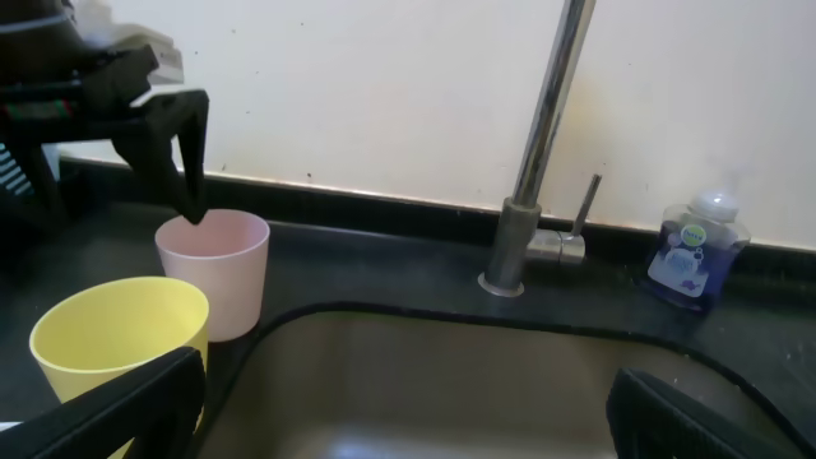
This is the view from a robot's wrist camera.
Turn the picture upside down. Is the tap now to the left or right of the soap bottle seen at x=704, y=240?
Right.
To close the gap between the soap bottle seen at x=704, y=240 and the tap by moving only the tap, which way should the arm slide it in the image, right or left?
Right.
